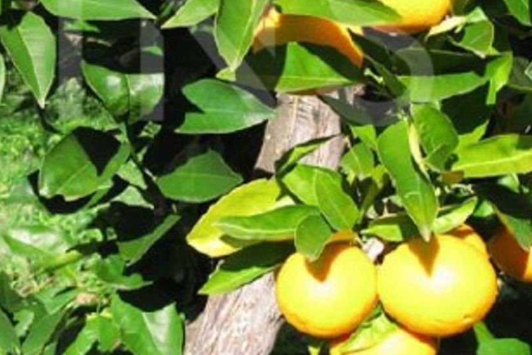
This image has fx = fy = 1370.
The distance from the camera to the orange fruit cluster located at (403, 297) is 92.5 cm.
